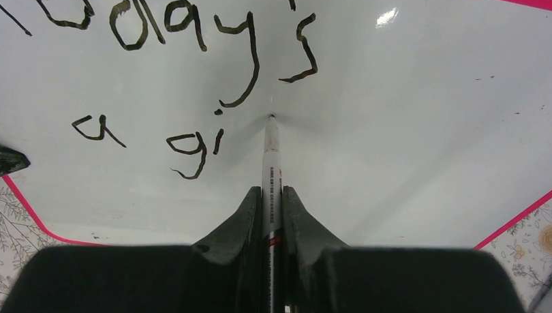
What's the difference between how far pixel (180, 174) is and how far pixel (155, 13) is from the camera? 81 mm
ok so pixel (499, 16) and pixel (531, 151), which one is further away from the camera in this shot pixel (531, 151)
Need depth of pixel (344, 88) from the camera. 163 mm
please estimate depth for pixel (426, 31) 139 mm
Give me the range from the camera to pixel (136, 26). 142 mm
In the actual world, pixel (499, 16) is how far from pixel (180, 174)? 208 mm
